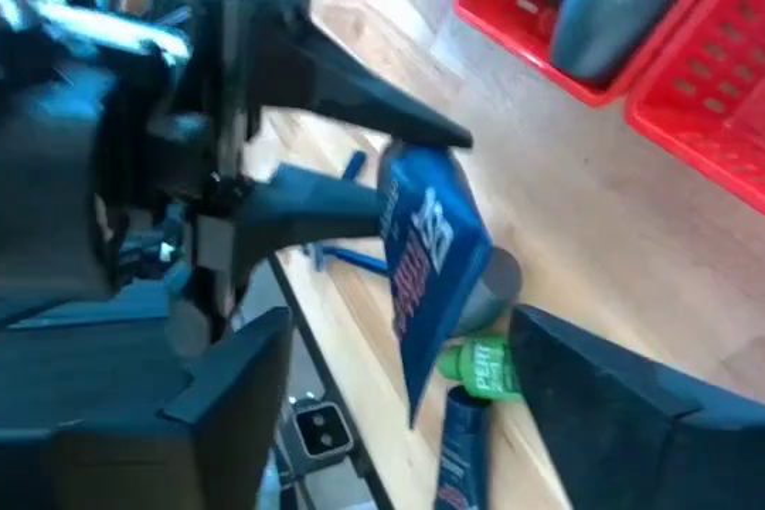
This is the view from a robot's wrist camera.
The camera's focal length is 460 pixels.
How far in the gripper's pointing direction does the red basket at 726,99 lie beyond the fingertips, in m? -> 0.102 m
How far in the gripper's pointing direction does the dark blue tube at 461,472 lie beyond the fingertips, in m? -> 0.122 m
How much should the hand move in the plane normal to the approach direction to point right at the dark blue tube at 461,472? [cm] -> right 4.8 cm and down 17.0 cm
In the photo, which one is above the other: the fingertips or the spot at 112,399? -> the fingertips
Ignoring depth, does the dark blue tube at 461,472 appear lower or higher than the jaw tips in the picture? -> lower
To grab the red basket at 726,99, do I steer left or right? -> right
